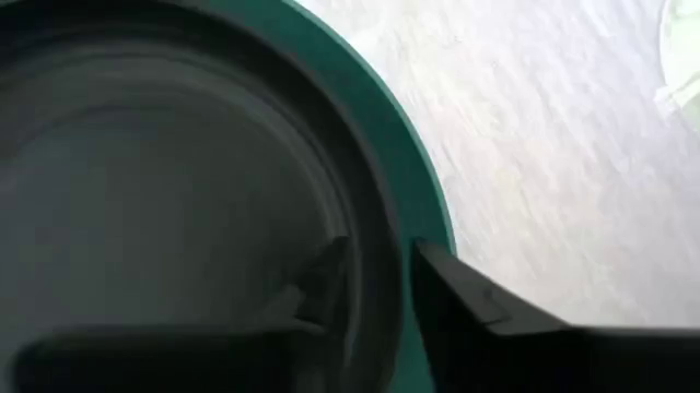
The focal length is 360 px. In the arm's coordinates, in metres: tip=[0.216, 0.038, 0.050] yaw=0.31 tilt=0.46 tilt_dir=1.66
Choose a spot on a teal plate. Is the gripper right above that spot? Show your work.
Teal plate: at (421, 219)
Going straight down, the gripper lands at: (367, 251)
Gap right in the picture ~ 0.021 m
Gap up in the picture ~ 0.012 m
Picture right, in the arm's axes = (cos(yaw), sin(yaw)) = (cos(0.31), sin(0.31)) = (0.952, 0.305)
Picture up, in the arm's axes = (-sin(yaw), cos(yaw)) = (-0.305, 0.952)
Move = gap right * picture right + gap up * picture up = 0.021 * (0.952, 0.305) + 0.012 * (-0.305, 0.952) = (0.016, 0.018) m
Goal = tip + move = (0.216, 0.038) + (0.016, 0.018) = (0.232, 0.056) m
Distance to move = sqrt(0.016**2 + 0.018**2) = 0.024 m
Lined up (within 0.02 m)? 0.024 >= 0.02, so no
